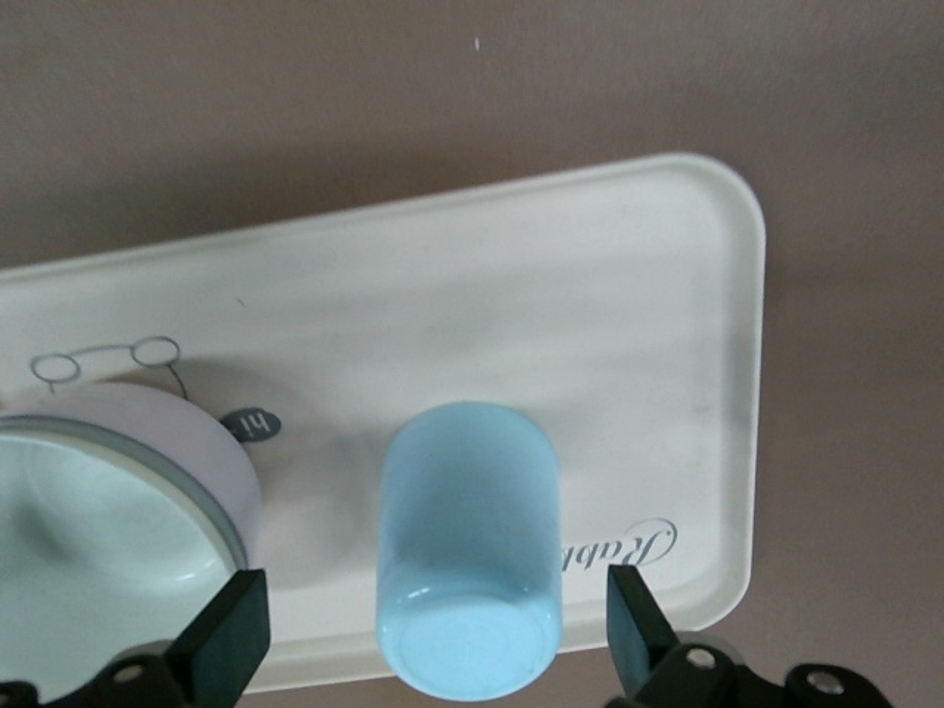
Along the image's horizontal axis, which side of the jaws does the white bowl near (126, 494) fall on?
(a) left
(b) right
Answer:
(a) left
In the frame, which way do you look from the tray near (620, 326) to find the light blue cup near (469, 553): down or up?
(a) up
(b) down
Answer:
(b) down
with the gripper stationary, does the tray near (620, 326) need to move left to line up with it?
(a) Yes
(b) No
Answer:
(a) Yes
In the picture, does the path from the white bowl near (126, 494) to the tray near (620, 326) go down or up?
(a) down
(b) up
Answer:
(b) up
